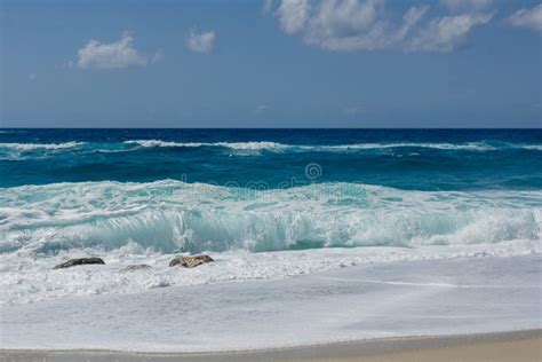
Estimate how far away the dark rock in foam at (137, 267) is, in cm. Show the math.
Edge pixels: (121, 269), (151, 266)
Real size ≈ 37.6 cm
Apparent size = √((151 − 121)² + (269 − 266)²) = 30 px
Focal length ≈ 680 px
Depth = focal length × real size ÷ apparent size = 680 × 37.6 ÷ 30 = 852.3 cm
